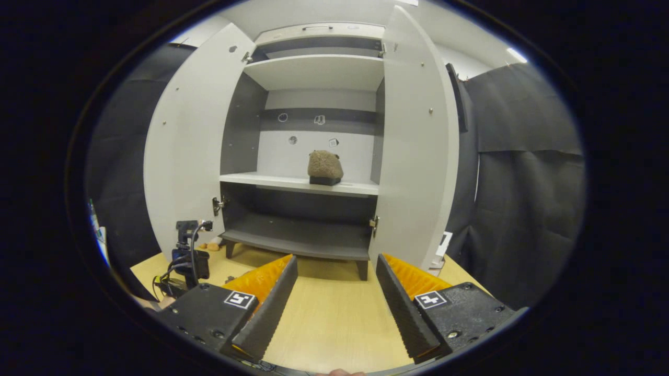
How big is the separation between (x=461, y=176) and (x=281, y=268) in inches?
45.06

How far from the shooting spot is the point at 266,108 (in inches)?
24.72

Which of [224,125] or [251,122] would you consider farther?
[251,122]

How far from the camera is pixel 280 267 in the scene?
0.122 meters

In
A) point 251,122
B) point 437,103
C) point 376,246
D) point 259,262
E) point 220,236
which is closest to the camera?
point 437,103

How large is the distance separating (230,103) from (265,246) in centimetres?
51.7

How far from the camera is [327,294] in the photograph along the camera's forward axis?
37.3 centimetres

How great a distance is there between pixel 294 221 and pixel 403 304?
591 millimetres

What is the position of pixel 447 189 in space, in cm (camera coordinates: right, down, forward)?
(10.9, -0.3, 13.7)

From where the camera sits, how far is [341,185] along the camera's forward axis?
1.326ft

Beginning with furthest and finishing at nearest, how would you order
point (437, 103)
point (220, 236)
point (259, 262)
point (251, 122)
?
point (251, 122), point (259, 262), point (220, 236), point (437, 103)

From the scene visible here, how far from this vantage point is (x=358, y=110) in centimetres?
61.1

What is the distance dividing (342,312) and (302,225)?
0.369m

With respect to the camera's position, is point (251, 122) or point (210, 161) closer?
point (210, 161)

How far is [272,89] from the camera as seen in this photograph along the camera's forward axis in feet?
1.939

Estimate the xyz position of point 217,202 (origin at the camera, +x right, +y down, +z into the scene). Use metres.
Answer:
(-0.357, 0.035, 0.416)

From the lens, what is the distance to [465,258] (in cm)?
85.8

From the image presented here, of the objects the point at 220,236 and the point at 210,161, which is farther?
the point at 220,236

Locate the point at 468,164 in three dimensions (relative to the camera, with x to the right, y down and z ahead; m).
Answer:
(0.868, -0.208, 0.822)

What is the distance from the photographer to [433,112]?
0.488 ft

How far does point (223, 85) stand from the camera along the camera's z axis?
1.024 ft

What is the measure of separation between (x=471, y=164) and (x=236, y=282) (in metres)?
1.241

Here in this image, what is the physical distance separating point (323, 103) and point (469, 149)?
959mm
